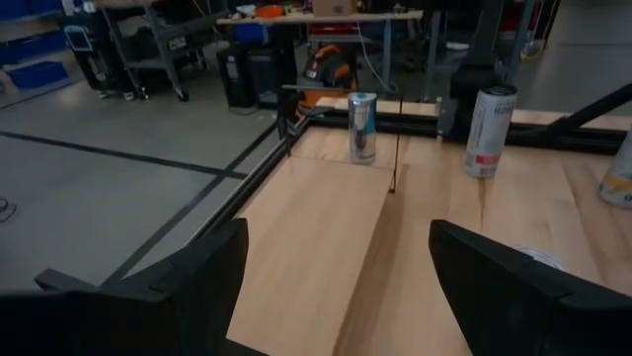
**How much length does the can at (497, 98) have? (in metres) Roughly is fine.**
0.16 metres

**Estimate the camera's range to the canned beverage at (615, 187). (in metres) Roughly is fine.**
0.48 metres

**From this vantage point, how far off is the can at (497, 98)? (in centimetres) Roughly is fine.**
50 centimetres

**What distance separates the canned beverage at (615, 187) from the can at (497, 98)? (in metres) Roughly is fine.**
0.22 metres

